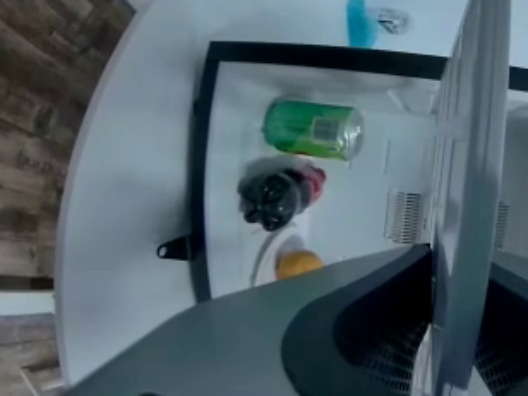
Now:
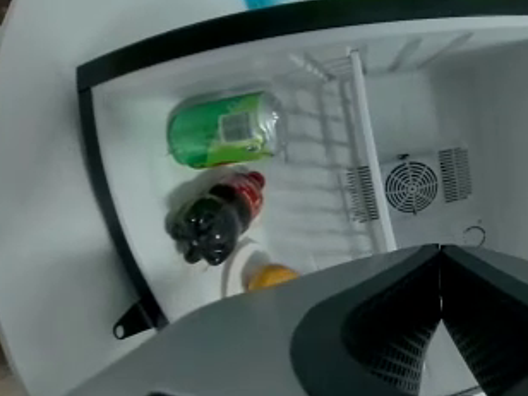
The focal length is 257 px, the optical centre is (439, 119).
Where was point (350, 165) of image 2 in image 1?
[402, 189]
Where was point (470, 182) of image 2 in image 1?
[504, 237]
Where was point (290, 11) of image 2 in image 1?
[399, 58]
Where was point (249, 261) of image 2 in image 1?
[286, 242]
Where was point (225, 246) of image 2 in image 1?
[282, 218]
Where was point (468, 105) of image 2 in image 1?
[519, 164]
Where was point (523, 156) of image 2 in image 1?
out of view
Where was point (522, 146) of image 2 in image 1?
out of view
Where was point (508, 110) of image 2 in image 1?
out of view
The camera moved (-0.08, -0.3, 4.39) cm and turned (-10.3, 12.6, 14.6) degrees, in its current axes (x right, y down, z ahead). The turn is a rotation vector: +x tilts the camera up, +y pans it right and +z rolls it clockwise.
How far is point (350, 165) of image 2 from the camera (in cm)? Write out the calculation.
In image 1: (402, 189)
Lens distortion: small
Corrected for the turn = (402, 189) rotated by (10.3, -12.6, -14.6) degrees = (358, 158)
Shift in x = 358 - 350 = 8 px, too small to triangulate
Depth ≈ 36.2 cm
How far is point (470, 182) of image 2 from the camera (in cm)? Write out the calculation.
In image 1: (504, 237)
Lens distortion: too large to triangulate
Depth ≈ 41.8 cm
